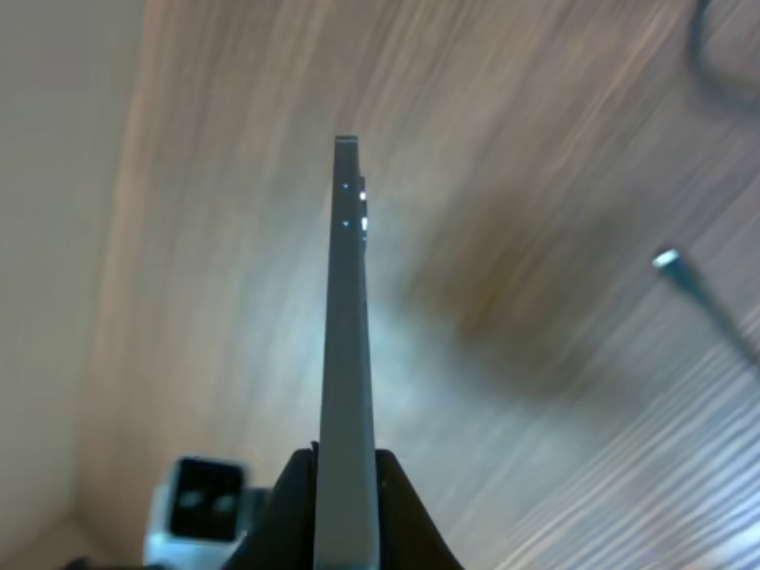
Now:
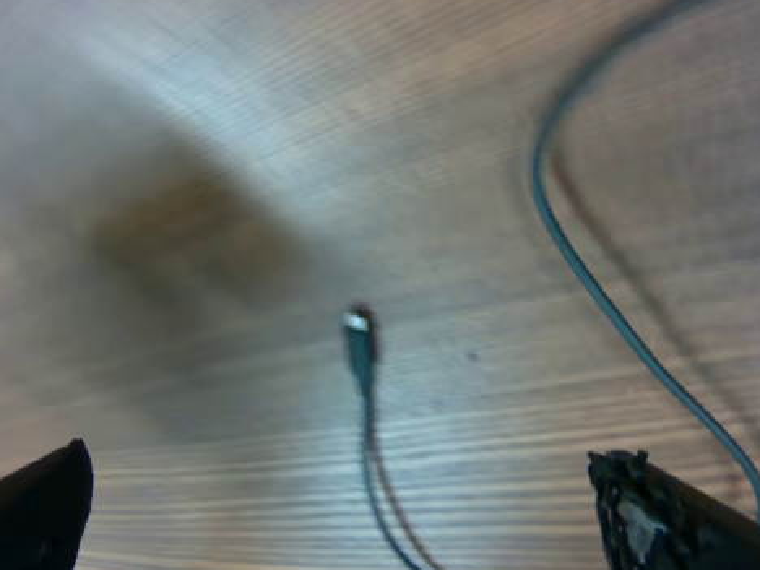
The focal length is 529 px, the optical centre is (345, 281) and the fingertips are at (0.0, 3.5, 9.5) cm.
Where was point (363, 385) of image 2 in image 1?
[703, 303]
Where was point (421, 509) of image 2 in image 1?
out of view
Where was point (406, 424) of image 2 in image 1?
out of view
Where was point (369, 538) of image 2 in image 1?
out of view
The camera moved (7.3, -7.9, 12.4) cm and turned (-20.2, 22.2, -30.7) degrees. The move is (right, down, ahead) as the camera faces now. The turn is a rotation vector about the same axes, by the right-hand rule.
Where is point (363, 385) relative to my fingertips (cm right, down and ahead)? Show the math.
Same point in image 1: (703, 303)
Lens distortion: small
Without the rotation = (703, 303) rotated by (20.2, -22.2, 30.7) degrees = (458, 236)
Parallax in y = 236 - 385 = -149 px
Pixels from centre = 236 - 281 = -45 px
Depth = (focal length * move down - pixels from centre * move ahead) / parallax = (529 * (-7.9) - (-45) * 12.4) / (-149) = (-4179.1 - (-558)) / (-149) = -3621.1 / (-149) = 24.3 cm
Right of the camera = (x - centre x) * depth / focal length = (363 - 345) * 24.3 / 529 = 0.8 cm
Down from the camera = (y - centre y) * depth / focal length = (385 - 281) * 24.3 / 529 = 4.8 cm
Offset = (right, down, depth) - fingertips = (0.8, 4.8, 24.3) - (0.0, 3.5, 9.5) = (0.8, 1.3, 14.8) cm
Between the fingers? no
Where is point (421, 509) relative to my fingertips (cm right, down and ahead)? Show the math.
Same point in image 1: out of view, so can't triangulate
Estimated depth ≈ 26.4 cm
Right of the camera = (x - centre x) * depth / focal length = (421 - 345) * 26.4 / 529 = 3.8 cm
Down from the camera = (y - centre y) * depth / focal length = (509 - 281) * 26.4 / 529 = 11.4 cm
Offset = (right, down, depth) - fingertips = (3.8, 11.4, 26.4) - (0.0, 3.5, 9.5) = (3.8, 7.9, 16.9) cm
Between the fingers? no
